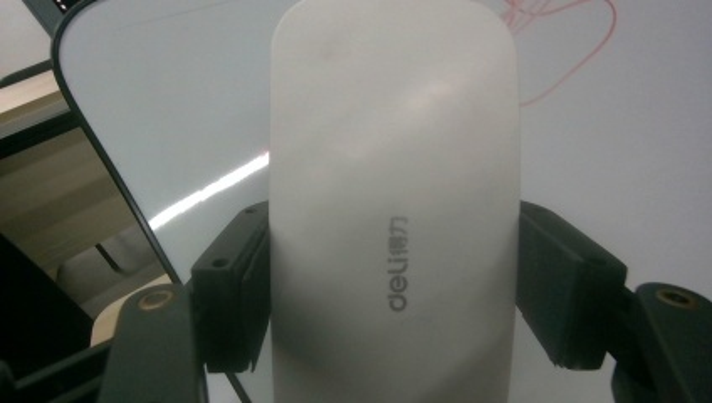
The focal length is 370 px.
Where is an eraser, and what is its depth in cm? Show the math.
Pixel: (390, 209)
Endpoints: (269, 201), (518, 201)
Apparent size = 518 - 269 = 249 px
Physical size ~ 6.0 cm
Distance = focal length * physical size / apparent size = 370 * 6.0 / 249 = 8.9 cm
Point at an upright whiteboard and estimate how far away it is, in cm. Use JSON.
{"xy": [167, 108], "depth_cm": 16.4}
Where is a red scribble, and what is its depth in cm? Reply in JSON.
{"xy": [561, 32], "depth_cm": 20.7}
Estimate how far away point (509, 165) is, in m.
0.089
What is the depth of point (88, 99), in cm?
15.9
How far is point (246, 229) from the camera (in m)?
0.084
